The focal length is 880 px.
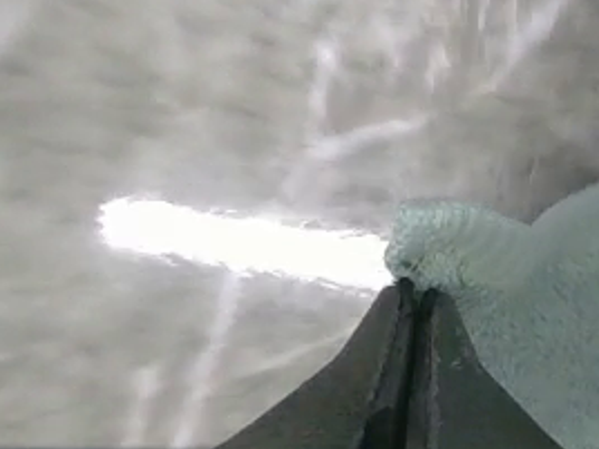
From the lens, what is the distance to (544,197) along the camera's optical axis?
7.55 inches

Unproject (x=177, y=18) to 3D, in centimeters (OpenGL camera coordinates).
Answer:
(-2.7, 4.6, -20.4)

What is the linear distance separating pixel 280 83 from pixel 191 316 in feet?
0.206

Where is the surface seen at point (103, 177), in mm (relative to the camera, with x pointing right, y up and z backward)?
(-45, 11, -220)

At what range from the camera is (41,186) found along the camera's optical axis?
0.225m

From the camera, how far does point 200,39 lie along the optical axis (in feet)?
0.668

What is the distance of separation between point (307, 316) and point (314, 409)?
0.122 metres

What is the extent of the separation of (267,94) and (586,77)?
0.236ft

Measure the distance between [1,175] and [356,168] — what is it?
0.288 ft

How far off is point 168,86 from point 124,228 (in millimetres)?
37

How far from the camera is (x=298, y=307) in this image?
0.216 meters

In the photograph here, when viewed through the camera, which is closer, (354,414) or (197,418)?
(354,414)

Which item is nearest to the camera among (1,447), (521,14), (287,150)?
(521,14)

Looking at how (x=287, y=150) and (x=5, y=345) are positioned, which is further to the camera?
(x=5, y=345)

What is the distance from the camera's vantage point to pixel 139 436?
0.238 meters

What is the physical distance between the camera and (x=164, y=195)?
217mm

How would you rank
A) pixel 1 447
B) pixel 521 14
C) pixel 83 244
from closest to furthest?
1. pixel 521 14
2. pixel 83 244
3. pixel 1 447

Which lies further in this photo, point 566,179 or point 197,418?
point 197,418

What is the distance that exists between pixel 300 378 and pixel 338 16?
0.089 meters

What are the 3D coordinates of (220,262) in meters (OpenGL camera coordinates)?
(-0.018, -0.009, -0.218)

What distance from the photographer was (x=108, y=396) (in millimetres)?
237

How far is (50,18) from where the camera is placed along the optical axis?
0.212 metres

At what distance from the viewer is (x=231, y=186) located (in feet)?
0.694
